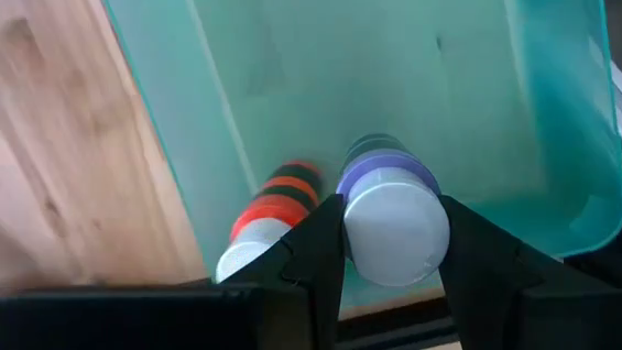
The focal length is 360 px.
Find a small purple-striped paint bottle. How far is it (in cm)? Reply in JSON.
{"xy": [380, 168], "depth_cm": 10.5}
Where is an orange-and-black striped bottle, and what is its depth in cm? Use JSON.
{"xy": [275, 201], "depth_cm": 15.2}
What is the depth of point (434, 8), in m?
0.198
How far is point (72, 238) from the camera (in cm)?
23.0
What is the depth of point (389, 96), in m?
0.209
